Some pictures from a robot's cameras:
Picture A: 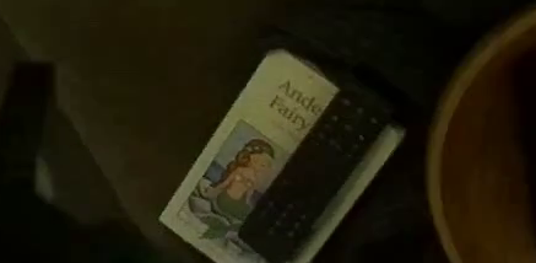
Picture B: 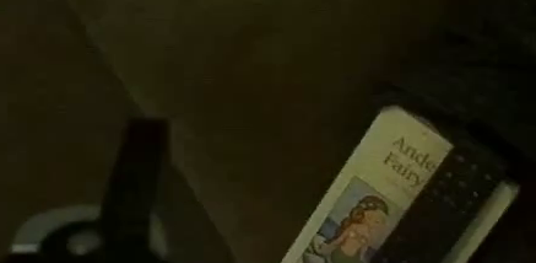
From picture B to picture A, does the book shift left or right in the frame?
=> left
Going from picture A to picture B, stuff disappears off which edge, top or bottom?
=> bottom
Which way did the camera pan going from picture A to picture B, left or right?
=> left
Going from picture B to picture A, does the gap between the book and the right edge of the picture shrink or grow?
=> grow
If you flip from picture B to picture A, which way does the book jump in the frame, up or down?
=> up
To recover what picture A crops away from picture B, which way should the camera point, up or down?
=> up
